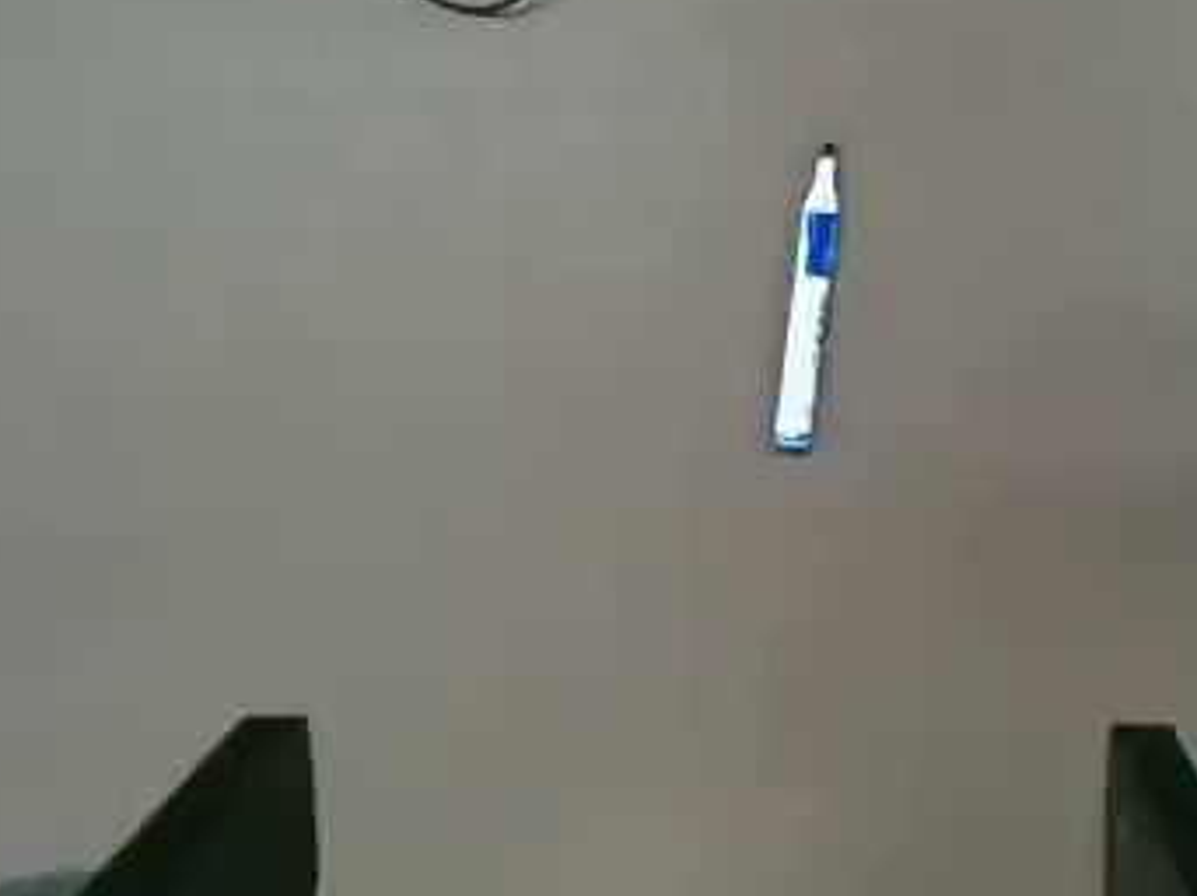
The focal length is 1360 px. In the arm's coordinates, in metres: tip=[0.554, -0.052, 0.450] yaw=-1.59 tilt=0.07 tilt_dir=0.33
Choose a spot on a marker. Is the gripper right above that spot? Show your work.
Marker: pixel (806, 302)
Spot straight below the gripper: (811, 353)
Offset right in the image ~ -0.002 m
Offset up in the image ~ 0.023 m
Image right, in the arm's axes = (cos(yaw), sin(yaw)) = (cos(-1.59), sin(-1.59)) = (-0.019, -1.000)
Image up, in the arm's axes = (-sin(yaw), cos(yaw)) = (1.000, -0.019)
Move = offset right * image right + offset up * image up = -0.002 * (-0.019, -1.000) + 0.023 * (1.000, -0.019) = (0.023, 0.002) m
Target = tip + move = (0.554, -0.052) + (0.023, 0.002) = (0.577, -0.050) m
Distance to move = sqrt(0.023**2 + 0.002**2) = 0.023 m
Lined up (within 0.02 m)? 0.023 >= 0.02, so no
